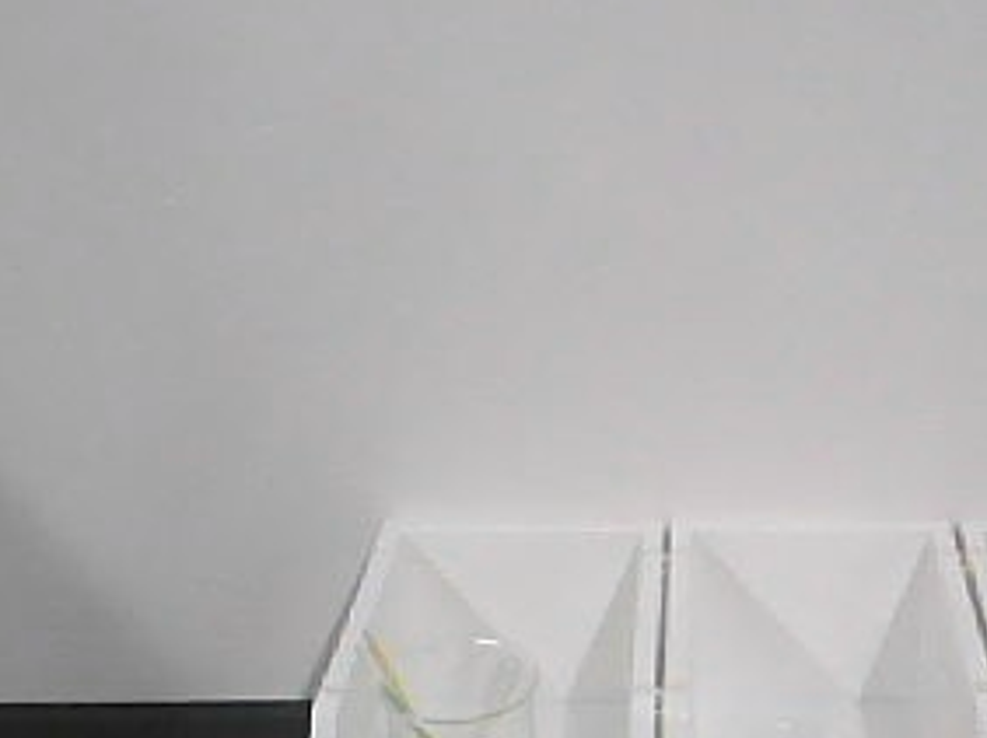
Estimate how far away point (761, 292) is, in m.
0.89
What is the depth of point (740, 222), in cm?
87.8
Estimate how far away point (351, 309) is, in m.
0.89
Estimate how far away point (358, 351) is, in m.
0.90
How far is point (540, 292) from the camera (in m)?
0.89
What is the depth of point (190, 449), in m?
0.92
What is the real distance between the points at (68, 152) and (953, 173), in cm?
44.5
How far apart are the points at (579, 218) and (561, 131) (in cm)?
4.5
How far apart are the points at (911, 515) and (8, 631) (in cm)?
51.1
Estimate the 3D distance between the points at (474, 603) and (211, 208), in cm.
25.0
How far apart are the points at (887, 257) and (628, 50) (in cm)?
16.6
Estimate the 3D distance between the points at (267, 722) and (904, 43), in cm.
50.4
